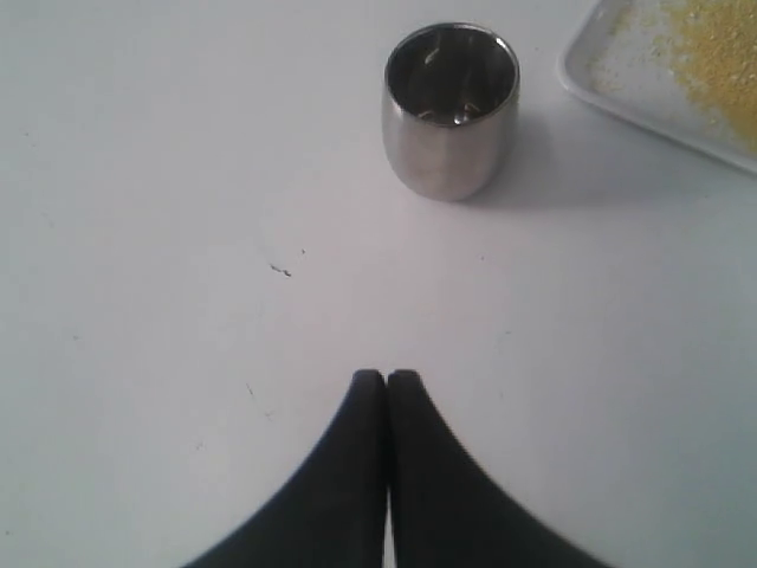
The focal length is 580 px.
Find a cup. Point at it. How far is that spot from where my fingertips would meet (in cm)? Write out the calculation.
Where the fingertips would meet: at (384, 413), depth ≈ 12.0 cm
Cup: at (453, 73), depth ≈ 33.2 cm
Forward = object depth − fingertip depth = 33.2 − 12.0 = 21.2 cm
Right of the fingertips ≈ 4.2 cm
Down from the fingertips ≈ -13.6 cm
Total distance = √(forward² + right² + down²) = √(21.2² + 4.2² + (-13.6)²) = 25.5 cm
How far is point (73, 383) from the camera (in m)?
0.311
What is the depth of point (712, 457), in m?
0.275
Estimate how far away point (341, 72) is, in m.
0.411
